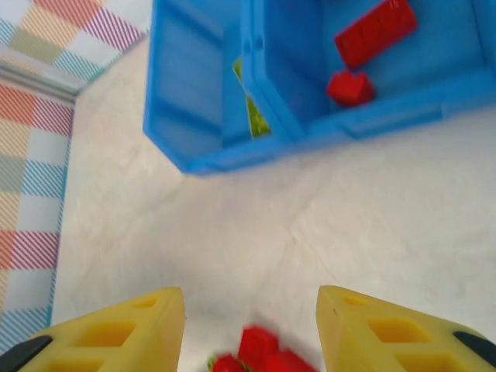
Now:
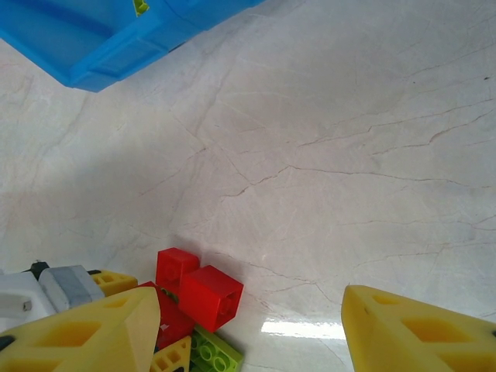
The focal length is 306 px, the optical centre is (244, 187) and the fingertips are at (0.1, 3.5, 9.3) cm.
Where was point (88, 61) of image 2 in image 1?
[208, 159]
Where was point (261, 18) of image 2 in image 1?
[358, 147]
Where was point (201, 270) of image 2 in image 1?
[283, 355]
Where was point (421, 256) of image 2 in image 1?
out of view
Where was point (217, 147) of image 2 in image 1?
[307, 243]
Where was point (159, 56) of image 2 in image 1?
[266, 163]
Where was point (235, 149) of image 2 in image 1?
[324, 248]
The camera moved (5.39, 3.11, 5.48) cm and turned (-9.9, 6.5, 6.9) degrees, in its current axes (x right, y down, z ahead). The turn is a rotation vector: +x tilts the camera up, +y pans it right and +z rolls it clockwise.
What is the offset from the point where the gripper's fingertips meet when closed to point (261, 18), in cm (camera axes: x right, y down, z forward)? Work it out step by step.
Match in image 1: (358, 147)
Lens distortion: small
Without the rotation = (358, 147) rotated by (9.9, -6.5, -6.9) degrees = (315, 82)
Parallax in y = 82 - 18 = 64 px
Pixels from centre = 82 - 187 = -105 px
Depth = (focal length · move down - pixels from centre · move ahead) / parallax = (306 · 3.11 - (-105) · 5.48) / 64 = (951.66 - (-575.4)) / 64 = 1527.06 / 64 = 23.9 cm
Right of the camera = (x - centre x) · depth / focal length = (261 - 244) · 23.9 / 306 = 1.3 cm
Down from the camera = (y - centre y) · depth / focal length = (18 - 187) · 23.9 / 306 = -13.2 cm
From the fingertips = (right, down, depth) - fingertips = (1.3, -13.2, 23.9) - (0.1, 3.5, 9.3) = (1.2, -16.7, 14.6) cm
Between the fingers? no
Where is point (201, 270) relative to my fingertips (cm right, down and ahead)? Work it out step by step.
Match in image 1: (283, 355)
Lens distortion: small
Without the rotation = (283, 355) rotated by (9.9, -6.5, -6.9) degrees = (262, 287)
Parallax in x = 262 - 201 = 61 px
Pixels from centre = 262 - 244 = 18 px
Depth = (focal length · move right - pixels from centre · move ahead) / parallax = (306 · 5.39 - 18 · 5.48) / 61 = (1649.34 - 98.64) / 61 = 1550.7 / 61 = 25.4 cm
Right of the camera = (x - centre x) · depth / focal length = (201 - 244) · 25.4 / 306 = -3.6 cm
Down from the camera = (y - centre y) · depth / focal length = (270 - 187) · 25.4 / 306 = 6.9 cm
From the fingertips = (right, down, depth) - fingertips = (-3.6, 6.9, 25.4) - (0.1, 3.5, 9.3) = (-3.7, 3.4, 16.1) cm
Between the fingers? no
